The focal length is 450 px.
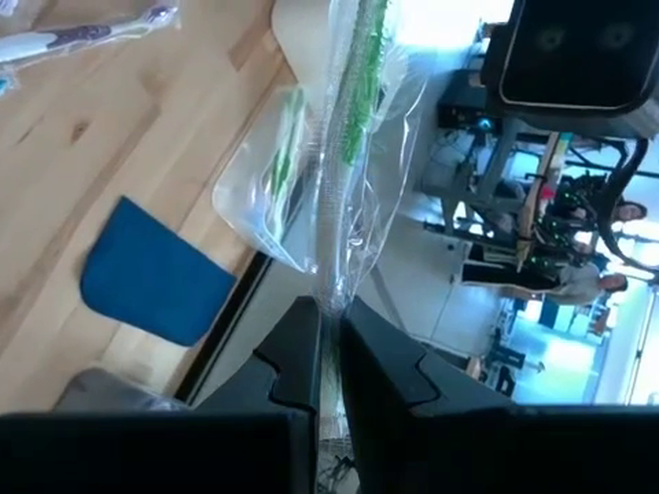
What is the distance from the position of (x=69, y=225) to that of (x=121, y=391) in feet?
0.490

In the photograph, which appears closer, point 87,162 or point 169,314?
point 87,162

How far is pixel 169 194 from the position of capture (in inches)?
16.76

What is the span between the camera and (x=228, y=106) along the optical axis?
0.464 meters

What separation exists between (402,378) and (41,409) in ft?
1.341

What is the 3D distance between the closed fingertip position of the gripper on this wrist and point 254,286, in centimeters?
45.8

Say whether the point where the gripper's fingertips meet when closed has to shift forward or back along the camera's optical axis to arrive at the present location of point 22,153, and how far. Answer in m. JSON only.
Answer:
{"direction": "forward", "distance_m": 0.190}

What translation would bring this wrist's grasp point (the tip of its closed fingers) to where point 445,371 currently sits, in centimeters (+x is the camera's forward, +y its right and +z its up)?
(-3.9, 1.6, -0.2)

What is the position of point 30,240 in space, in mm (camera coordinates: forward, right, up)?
(321, -226, 5)

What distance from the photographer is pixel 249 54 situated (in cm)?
47.0

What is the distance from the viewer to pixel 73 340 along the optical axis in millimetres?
374

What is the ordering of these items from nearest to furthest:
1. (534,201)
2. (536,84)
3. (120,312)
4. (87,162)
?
(536,84), (87,162), (120,312), (534,201)

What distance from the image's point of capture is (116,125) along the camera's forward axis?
35.8 cm

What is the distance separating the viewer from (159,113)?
391mm

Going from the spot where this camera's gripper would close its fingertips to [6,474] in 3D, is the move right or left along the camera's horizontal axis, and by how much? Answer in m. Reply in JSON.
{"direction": "left", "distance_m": 0.027}

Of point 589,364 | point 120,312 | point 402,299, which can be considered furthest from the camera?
point 589,364

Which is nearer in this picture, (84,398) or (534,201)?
(84,398)

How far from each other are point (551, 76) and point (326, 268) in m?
0.112

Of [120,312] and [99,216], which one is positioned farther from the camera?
[120,312]

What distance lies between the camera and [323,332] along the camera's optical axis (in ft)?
0.297

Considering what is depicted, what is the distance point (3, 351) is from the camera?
324mm

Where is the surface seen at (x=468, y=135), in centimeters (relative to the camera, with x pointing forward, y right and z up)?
(363.8, 109.8, 88.9)

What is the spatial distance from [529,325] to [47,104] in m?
4.726

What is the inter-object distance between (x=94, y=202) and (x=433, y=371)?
36.2 cm

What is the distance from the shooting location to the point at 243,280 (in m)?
0.558

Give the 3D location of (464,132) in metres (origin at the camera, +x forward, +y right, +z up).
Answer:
(3.585, 1.050, 0.898)

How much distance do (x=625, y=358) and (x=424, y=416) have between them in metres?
5.066
